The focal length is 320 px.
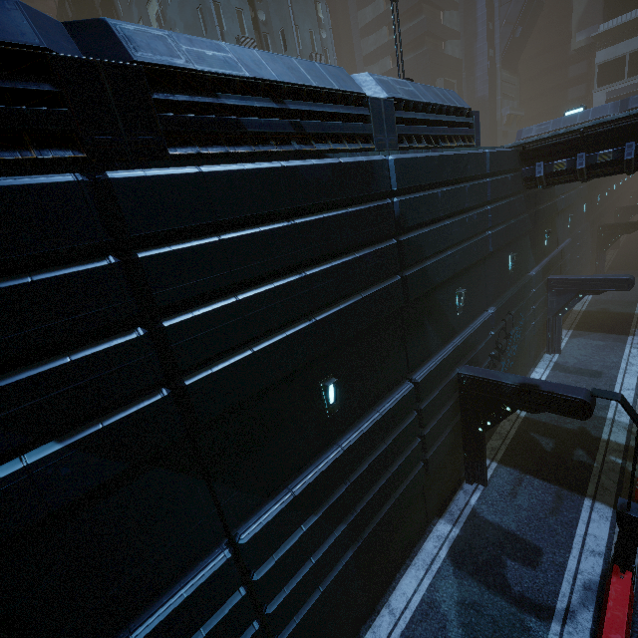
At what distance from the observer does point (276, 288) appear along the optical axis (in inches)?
219

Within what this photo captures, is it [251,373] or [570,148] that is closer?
[251,373]

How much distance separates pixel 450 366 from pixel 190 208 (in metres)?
9.30

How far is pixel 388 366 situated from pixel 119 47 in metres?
7.93

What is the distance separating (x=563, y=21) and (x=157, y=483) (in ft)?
251

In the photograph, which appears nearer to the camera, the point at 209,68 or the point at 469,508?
the point at 209,68

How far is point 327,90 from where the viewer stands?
21.2 feet

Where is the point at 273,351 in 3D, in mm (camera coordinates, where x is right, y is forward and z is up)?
(-802, 5641, -573)

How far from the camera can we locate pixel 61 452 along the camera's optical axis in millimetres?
3701

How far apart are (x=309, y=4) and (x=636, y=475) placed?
105ft

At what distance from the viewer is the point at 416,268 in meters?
8.70

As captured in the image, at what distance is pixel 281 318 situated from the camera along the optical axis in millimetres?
5691

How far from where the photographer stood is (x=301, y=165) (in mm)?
5680

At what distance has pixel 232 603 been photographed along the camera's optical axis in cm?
557

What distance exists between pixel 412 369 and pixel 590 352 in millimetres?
16839

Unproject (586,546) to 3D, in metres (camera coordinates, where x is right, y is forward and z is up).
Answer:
(8.11, 9.66, -6.90)

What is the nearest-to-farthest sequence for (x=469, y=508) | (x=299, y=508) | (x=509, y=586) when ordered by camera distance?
(x=299, y=508) < (x=509, y=586) < (x=469, y=508)

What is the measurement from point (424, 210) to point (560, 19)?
6842 cm

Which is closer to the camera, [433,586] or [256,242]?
[256,242]

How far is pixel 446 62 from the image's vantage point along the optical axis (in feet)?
122

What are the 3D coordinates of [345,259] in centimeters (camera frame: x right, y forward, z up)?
(56, 671, 125)

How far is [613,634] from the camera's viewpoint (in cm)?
712

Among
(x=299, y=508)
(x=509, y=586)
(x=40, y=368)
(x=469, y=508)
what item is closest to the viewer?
(x=40, y=368)
